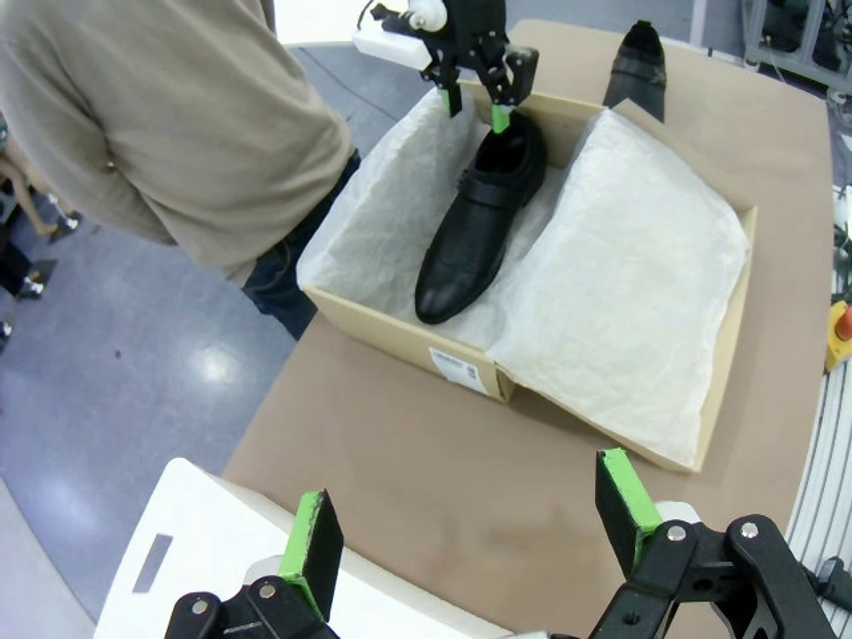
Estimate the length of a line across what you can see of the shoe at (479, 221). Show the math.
Physical size ≈ 7.2 cm
Endpoints: (450, 207), (508, 235)
Apparent size = √((508 - 450)² + (235 - 207)²) = 64 px
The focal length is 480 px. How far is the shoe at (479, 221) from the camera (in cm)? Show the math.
Depth = focal length × physical size / apparent size = 480 × 7.2 / 64 = 54.0 cm
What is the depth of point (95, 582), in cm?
151.3
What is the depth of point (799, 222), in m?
0.497
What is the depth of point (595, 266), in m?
0.428
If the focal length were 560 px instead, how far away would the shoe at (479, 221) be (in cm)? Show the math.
Depth = focal length × physical size / apparent size = 560 × 7.2 / 64 = 63.0 cm
